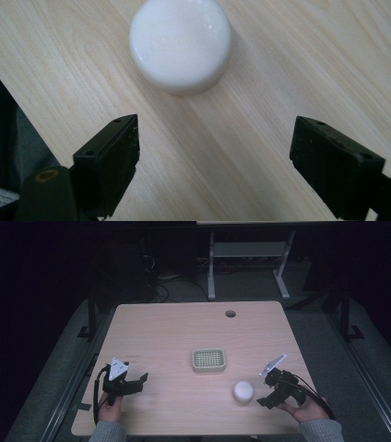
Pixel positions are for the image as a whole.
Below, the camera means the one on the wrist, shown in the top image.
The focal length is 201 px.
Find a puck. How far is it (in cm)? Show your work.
Location: (180, 43)
Endpoints: (130, 47), (230, 47)
Size in the image = 230 − 130 = 100 px
Physical size ≈ 6.0 cm
Distance = focal length × physical size / size in the image = 201 × 6.0 / 100 = 12.1 cm
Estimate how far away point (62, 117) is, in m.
0.154
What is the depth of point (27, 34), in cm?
15.7
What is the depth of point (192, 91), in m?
0.130
